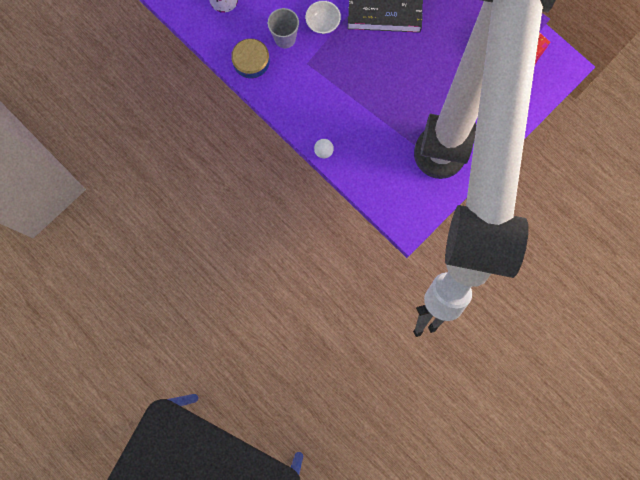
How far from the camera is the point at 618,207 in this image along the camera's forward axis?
2343mm

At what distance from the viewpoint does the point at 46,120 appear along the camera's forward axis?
2408 millimetres

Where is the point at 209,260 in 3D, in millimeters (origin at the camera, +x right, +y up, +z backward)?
(-365, -68, -2318)

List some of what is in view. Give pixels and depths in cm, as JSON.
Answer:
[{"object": "can", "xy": [250, 58], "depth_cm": 157.5}, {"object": "ball", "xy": [323, 148], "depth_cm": 152.9}]

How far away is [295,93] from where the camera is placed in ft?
5.238

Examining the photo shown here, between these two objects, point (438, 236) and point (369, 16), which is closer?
point (369, 16)

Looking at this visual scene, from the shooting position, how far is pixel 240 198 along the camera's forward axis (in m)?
2.355

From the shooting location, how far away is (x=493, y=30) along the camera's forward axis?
0.960 m

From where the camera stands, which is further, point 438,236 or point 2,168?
point 438,236

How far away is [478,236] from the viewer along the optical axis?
0.963m

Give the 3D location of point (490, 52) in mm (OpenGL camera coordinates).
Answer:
(234, 257, -964)

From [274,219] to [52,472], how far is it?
106.2 cm

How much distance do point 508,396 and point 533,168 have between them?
0.761m

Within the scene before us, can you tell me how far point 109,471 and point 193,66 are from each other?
1368 mm

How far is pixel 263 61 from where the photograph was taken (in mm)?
1574

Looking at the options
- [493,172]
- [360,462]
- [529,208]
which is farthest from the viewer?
[529,208]

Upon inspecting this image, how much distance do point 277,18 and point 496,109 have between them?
773mm

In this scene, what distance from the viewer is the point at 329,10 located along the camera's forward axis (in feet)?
5.314
